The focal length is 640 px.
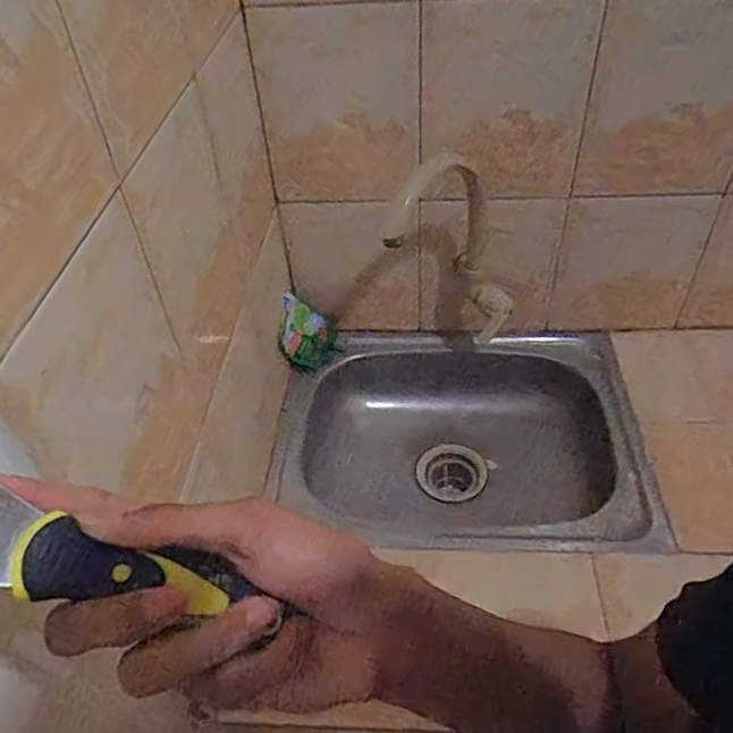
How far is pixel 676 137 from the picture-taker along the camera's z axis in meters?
0.764

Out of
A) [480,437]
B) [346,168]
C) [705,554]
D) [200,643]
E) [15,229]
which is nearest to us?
[200,643]

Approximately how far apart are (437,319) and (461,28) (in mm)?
410

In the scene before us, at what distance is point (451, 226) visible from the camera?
901mm

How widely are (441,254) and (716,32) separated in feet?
1.359

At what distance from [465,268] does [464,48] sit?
0.288 metres

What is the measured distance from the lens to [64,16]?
371 millimetres

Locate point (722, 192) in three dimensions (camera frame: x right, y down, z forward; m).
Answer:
(0.447, -0.219, 0.809)

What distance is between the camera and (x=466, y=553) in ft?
2.458

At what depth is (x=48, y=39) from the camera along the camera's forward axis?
35.8cm

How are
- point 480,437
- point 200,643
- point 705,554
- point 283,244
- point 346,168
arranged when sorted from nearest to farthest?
point 200,643, point 705,554, point 346,168, point 283,244, point 480,437

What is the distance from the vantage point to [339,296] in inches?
39.68

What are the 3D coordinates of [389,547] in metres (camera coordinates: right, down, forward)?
(0.027, 0.212, 0.754)

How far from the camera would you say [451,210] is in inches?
34.65

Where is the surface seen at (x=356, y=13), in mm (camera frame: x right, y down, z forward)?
(-10, -378, 690)

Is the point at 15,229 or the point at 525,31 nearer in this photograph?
the point at 15,229

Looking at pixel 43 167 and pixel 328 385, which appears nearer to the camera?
pixel 43 167

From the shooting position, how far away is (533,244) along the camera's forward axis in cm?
91.5

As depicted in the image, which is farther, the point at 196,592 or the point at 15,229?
the point at 15,229

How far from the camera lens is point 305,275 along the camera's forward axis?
982 millimetres

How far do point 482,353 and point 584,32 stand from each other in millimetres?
455

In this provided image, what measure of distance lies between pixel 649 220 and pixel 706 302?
174 millimetres

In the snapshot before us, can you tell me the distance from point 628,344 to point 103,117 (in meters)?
0.837
